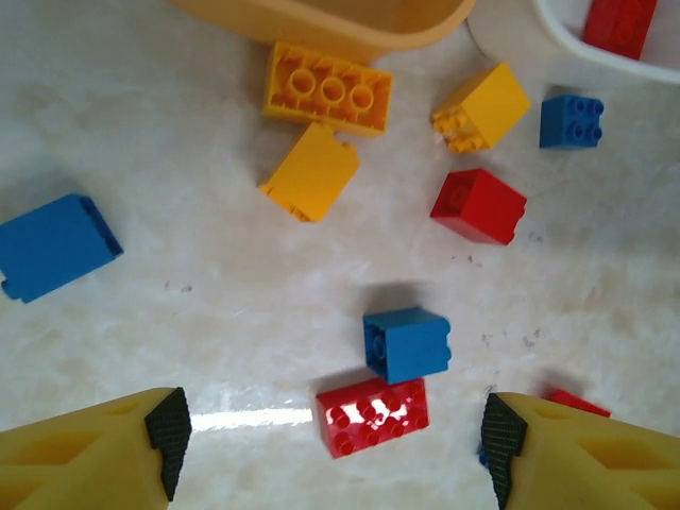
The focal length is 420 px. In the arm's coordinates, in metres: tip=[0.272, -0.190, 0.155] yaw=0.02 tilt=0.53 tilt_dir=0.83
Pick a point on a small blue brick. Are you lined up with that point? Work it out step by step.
Small blue brick: at (60, 241)
Where the gripper would land: (236, 302)
Gap right in the image ≈ -0.075 m
Gap up in the image ≈ 0.035 m
Image right, in the arm's axes = (cos(yaw), sin(yaw)) = (cos(0.02), sin(0.02)) = (1.000, 0.020)
Image up, in the arm's axes = (-sin(yaw), cos(yaw)) = (-0.020, 1.000)
Move = gap right · image right + gap up · image up = -0.075 · (1.000, 0.020) + 0.035 · (-0.020, 1.000) = (-0.076, 0.034) m
New position = tip + move = (0.272, -0.190) + (-0.076, 0.034) = (0.196, -0.156) m
Distance to move = √((-0.076)² + 0.034²) = 0.083 m
Lined up (within 0.02 m)? 0.083 ≥ 0.02, so no
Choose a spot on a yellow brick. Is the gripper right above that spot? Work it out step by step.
Yellow brick: at (310, 180)
Where the gripper would land: (236, 302)
Gap right in the image ≈ 0.031 m
Gap up in the image ≈ 0.063 m
Image right, in the arm's axes = (cos(yaw), sin(yaw)) = (cos(0.02), sin(0.02)) = (1.000, 0.020)
Image up, in the arm's axes = (-sin(yaw), cos(yaw)) = (-0.020, 1.000)
Move = gap right · image right + gap up · image up = 0.031 · (1.000, 0.020) + 0.063 · (-0.020, 1.000) = (0.030, 0.064) m
New position = tip + move = (0.272, -0.190) + (0.030, 0.064) = (0.302, -0.126) m
Distance to move = √(0.030² + 0.064²) = 0.071 m
Lined up (within 0.02 m)? 0.071 ≥ 0.02, so no
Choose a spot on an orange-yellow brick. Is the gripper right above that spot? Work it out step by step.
Orange-yellow brick: at (312, 85)
Where the gripper would land: (236, 302)
Gap right in the image ≈ 0.035 m
Gap up in the image ≈ 0.111 m
Image right, in the arm's axes = (cos(yaw), sin(yaw)) = (cos(0.02), sin(0.02)) = (1.000, 0.020)
Image up, in the arm's axes = (-sin(yaw), cos(yaw)) = (-0.020, 1.000)
Move = gap right · image right + gap up · image up = 0.035 · (1.000, 0.020) + 0.111 · (-0.020, 1.000) = (0.033, 0.112) m
New position = tip + move = (0.272, -0.190) + (0.033, 0.112) = (0.305, -0.078) m
Distance to move = √(0.033² + 0.112²) = 0.117 m
Lined up (within 0.02 m)? 0.117 ≥ 0.02, so no
